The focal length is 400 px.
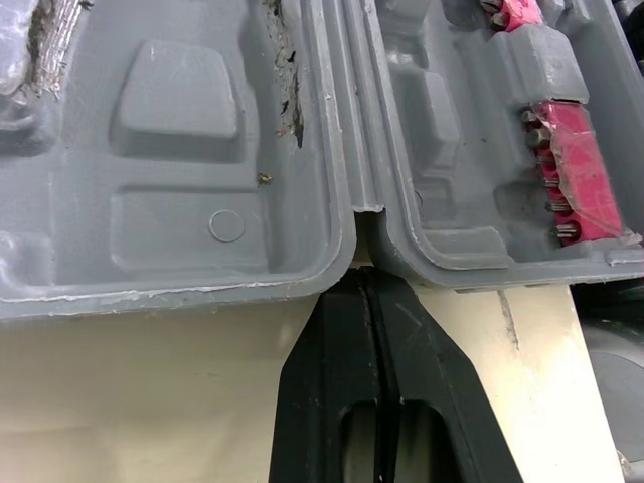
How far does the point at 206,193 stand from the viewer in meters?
0.090

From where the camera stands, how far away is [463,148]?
0.121 meters

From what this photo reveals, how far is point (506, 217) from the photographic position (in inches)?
4.68

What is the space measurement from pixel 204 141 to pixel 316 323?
48 mm

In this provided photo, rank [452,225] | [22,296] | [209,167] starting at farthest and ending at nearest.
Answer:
[452,225] → [209,167] → [22,296]

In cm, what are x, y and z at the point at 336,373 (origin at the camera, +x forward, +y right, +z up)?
(6.1, 0.2, -2.0)

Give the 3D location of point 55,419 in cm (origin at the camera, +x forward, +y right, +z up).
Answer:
(7.4, -5.1, -3.3)

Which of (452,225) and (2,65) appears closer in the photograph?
(2,65)

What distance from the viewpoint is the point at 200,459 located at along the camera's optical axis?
8.1 cm

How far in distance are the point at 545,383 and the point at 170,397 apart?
10.6cm

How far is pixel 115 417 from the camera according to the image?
7.7 centimetres

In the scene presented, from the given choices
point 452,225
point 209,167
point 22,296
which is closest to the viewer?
point 22,296

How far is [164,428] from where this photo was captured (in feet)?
0.262

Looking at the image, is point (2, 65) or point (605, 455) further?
point (605, 455)

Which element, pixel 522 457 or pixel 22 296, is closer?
pixel 22 296

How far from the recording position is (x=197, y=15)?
10.2 cm

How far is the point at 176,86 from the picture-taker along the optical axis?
0.297ft

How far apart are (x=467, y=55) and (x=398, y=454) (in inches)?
4.87

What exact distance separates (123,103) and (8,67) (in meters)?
0.020

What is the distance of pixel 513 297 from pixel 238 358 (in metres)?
0.085

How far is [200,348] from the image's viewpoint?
0.275ft

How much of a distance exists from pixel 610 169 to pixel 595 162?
0.030 metres

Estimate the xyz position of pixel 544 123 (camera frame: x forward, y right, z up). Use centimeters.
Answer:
(12.5, 7.0, 3.9)
